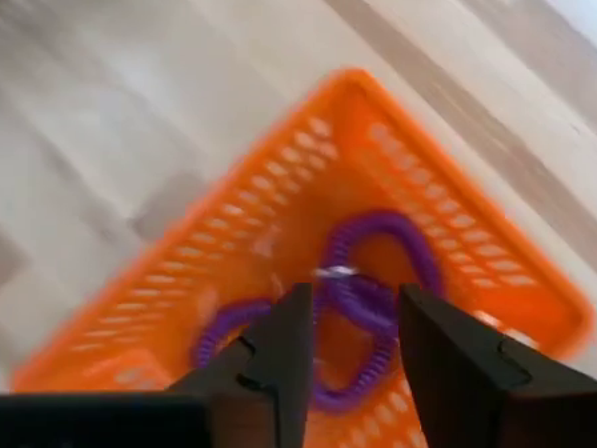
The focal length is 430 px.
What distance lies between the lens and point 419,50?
7.60 inches

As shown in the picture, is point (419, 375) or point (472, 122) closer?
point (419, 375)

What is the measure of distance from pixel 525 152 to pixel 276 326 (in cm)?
16.0

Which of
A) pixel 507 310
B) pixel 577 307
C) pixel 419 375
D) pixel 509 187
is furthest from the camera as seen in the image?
pixel 509 187

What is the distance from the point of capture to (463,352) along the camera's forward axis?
67 millimetres

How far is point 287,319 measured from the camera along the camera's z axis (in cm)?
8.2

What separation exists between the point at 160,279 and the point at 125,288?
16 mm

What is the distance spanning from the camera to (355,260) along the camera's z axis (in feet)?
0.612

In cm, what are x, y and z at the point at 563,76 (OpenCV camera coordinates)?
(11.9, -6.6, 18.7)

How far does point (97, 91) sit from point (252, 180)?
0.107 meters

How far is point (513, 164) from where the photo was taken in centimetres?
18.7

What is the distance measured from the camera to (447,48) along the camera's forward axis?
192mm

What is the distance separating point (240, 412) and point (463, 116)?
0.181 meters

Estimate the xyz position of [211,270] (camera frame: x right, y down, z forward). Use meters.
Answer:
(-0.037, 0.020, 0.188)

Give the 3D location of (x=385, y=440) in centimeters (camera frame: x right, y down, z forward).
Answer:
(3.3, 8.2, 16.1)

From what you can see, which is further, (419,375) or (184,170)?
(184,170)

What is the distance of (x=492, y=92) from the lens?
0.622 ft

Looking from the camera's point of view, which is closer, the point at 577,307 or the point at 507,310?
the point at 577,307

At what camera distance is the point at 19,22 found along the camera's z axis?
207 millimetres

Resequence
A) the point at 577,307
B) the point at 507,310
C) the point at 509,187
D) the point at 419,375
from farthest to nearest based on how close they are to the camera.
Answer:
1. the point at 509,187
2. the point at 507,310
3. the point at 577,307
4. the point at 419,375

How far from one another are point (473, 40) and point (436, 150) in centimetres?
9.0

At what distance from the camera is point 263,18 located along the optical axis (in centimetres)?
19.9

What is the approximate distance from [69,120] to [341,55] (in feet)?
0.422
